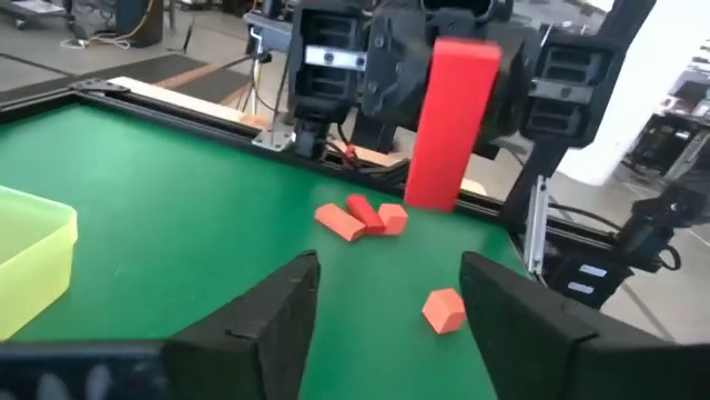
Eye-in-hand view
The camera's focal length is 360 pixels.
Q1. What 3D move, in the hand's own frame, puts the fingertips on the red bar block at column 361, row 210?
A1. 0.3 inches to the left, 4.8 inches down, 14.2 inches forward

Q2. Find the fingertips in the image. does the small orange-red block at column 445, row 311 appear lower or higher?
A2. lower

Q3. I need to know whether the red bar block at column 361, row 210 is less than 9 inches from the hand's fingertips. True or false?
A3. false

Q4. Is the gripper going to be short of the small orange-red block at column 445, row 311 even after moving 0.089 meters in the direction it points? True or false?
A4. true

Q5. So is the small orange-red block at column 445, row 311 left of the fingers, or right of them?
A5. right

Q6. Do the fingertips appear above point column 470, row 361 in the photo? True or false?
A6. true

